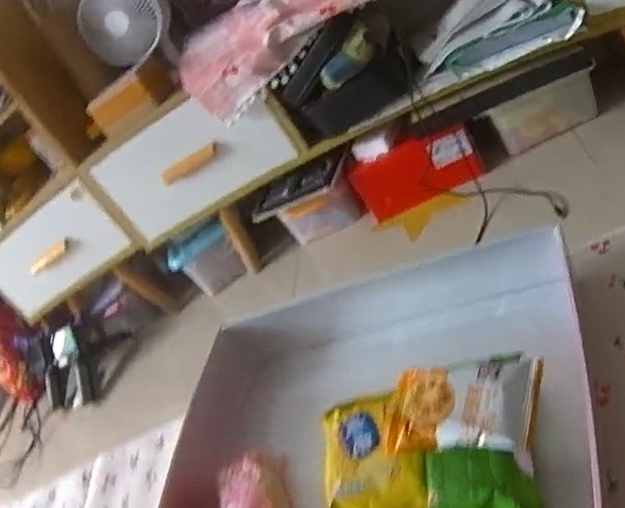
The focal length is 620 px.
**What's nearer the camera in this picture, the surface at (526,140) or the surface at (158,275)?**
surface at (526,140)

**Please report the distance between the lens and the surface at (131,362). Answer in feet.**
4.4

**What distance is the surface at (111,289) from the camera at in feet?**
4.4

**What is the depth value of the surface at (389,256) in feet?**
3.5

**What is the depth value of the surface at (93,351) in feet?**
4.4

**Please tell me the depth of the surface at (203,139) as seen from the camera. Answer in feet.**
3.5

